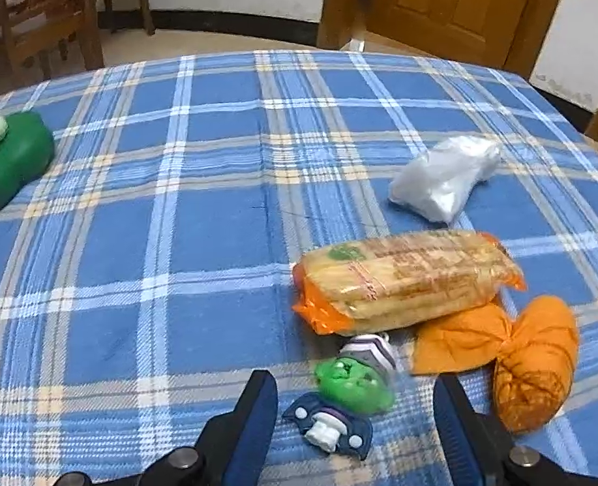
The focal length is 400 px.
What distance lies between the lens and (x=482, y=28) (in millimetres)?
1599

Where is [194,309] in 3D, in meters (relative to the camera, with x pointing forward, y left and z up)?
(0.160, 0.043, -0.026)

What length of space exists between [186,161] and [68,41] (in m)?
2.512

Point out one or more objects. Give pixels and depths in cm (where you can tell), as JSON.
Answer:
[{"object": "crumpled clear plastic bag", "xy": [447, 176]}, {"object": "blue plaid tablecloth", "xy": [104, 251], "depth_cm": 18.0}, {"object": "crinkled orange bag", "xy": [535, 372], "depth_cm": 11.8}]

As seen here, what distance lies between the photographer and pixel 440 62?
1.176ft

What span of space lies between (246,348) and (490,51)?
2008 millimetres

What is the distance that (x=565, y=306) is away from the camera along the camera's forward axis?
0.139 meters

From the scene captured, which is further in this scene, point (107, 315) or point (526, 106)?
point (526, 106)

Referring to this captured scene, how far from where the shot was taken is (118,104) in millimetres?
278

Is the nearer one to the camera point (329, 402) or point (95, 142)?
point (329, 402)

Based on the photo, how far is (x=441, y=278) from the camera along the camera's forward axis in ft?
0.456

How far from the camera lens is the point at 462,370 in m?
0.140

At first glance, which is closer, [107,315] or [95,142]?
[107,315]

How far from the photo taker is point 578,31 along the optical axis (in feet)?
3.936

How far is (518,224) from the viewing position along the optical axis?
0.663 feet

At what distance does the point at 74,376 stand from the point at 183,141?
0.511 feet

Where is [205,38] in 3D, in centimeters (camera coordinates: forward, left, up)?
(185.2, 51.1, 105.1)

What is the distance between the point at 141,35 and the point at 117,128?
2153 mm
